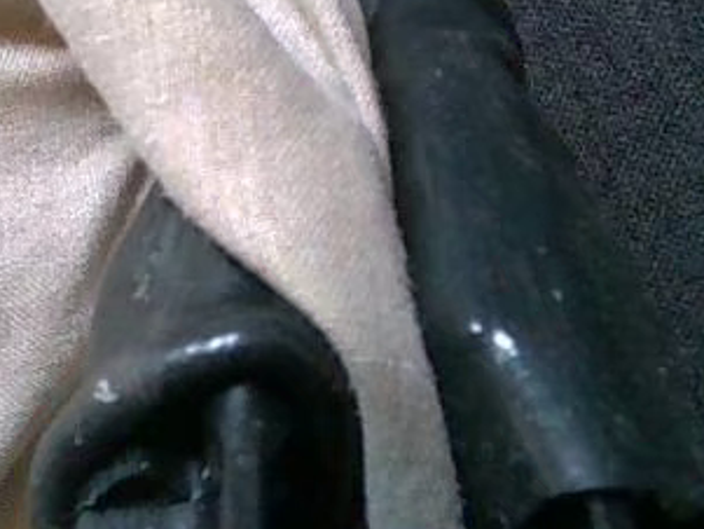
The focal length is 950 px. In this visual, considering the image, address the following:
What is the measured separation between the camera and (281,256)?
0.057 metres

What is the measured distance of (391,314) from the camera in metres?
0.059

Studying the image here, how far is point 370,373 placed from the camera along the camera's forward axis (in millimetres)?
58

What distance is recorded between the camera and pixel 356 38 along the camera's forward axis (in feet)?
0.231

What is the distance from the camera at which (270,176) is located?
0.058 metres

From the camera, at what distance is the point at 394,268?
6.0cm

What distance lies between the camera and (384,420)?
2.34 inches

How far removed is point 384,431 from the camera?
60mm

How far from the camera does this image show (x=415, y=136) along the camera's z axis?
64mm

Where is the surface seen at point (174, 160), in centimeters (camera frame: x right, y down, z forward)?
(-1.1, -0.7, 5.9)
